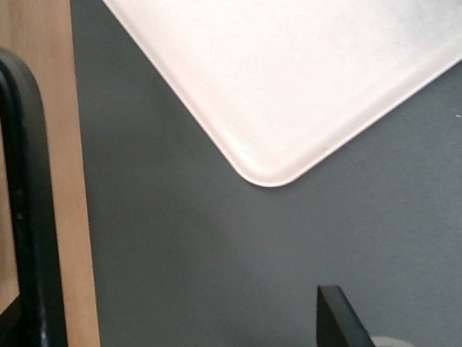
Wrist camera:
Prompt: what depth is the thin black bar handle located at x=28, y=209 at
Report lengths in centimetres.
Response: 11.4 centimeters

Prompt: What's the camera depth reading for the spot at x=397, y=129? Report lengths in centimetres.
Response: 37.1 centimeters

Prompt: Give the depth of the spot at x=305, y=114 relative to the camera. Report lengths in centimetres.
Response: 37.5 centimeters

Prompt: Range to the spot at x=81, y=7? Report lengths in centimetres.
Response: 37.5 centimeters

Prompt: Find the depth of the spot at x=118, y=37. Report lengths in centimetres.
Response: 37.8 centimeters

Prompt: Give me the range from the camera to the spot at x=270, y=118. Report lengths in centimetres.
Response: 37.8 centimeters

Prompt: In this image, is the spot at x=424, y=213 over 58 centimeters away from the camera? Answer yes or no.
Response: No

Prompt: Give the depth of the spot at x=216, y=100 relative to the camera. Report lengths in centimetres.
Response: 37.9 centimeters

